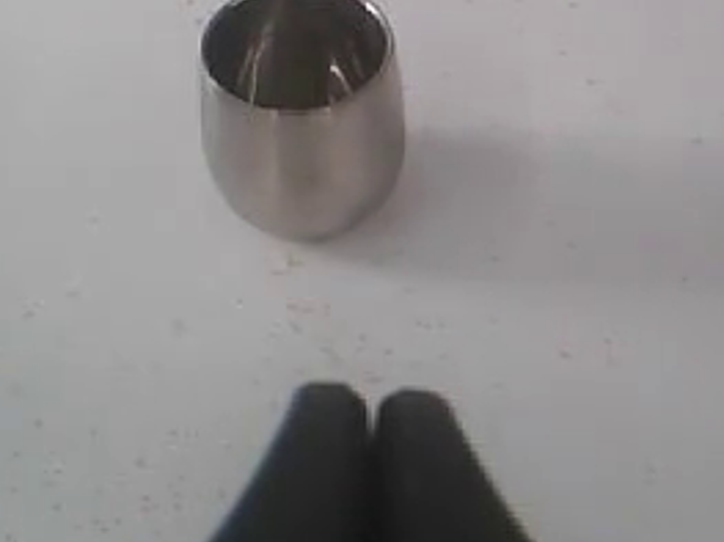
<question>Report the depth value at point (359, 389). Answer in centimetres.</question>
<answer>The camera is 46.3 centimetres from point (359, 389).</answer>
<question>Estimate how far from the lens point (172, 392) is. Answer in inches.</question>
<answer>18.3 inches, roughly.</answer>
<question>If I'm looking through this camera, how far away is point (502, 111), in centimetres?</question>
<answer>I'd estimate 54.0 centimetres.</answer>
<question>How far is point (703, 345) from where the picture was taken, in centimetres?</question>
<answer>Close to 46.7 centimetres.</answer>
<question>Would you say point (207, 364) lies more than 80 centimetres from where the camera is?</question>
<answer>no</answer>
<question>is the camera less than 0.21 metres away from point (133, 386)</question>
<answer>no</answer>
